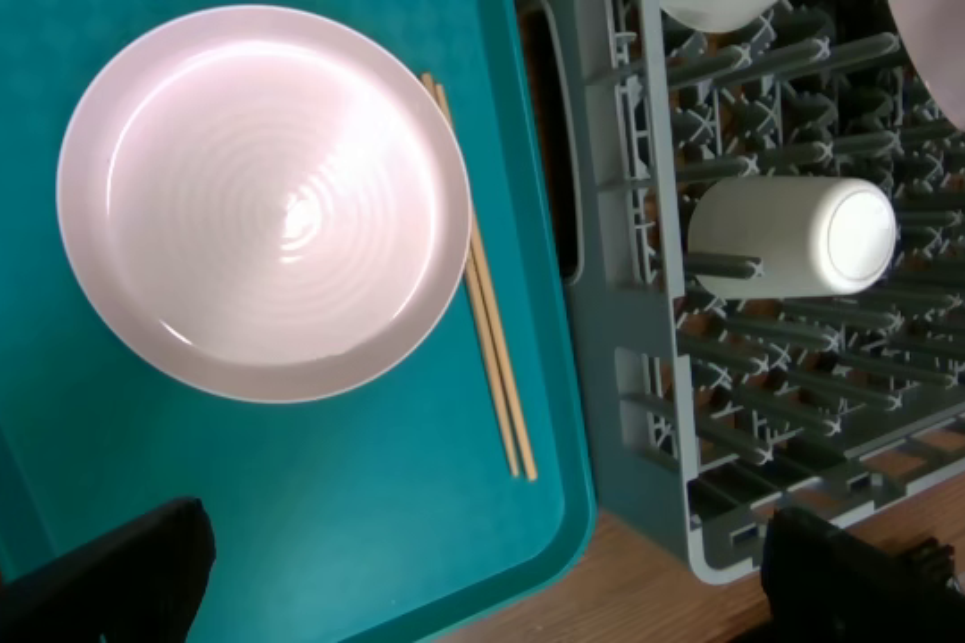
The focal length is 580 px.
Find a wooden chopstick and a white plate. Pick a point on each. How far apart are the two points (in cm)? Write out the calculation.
Wooden chopstick: at (481, 292), depth ≈ 33.7 cm
White plate: at (263, 188), depth ≈ 28.7 cm
Difference in the image plane ≈ 11.8 cm
Depth difference = 33.7 - 28.7 = 5.0 cm
Straight-line distance = √(difference in the image plane² + depth difference²) = √(11.8² + 5.0²) = 12.8 cm
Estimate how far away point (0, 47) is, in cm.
24.6
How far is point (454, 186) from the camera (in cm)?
31.0
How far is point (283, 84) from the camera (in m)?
0.281
